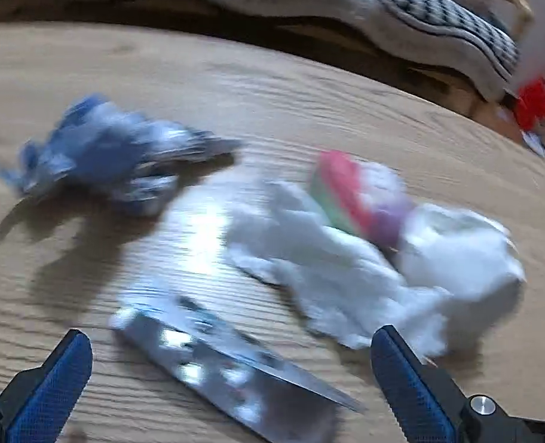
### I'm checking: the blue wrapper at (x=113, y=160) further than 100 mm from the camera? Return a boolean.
true

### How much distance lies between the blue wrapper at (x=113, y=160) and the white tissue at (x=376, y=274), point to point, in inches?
5.1

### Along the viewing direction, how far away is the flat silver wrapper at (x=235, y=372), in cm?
15.4

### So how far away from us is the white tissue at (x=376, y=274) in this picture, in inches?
6.6

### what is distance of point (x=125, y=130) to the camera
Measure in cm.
14.3

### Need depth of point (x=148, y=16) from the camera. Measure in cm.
76.5

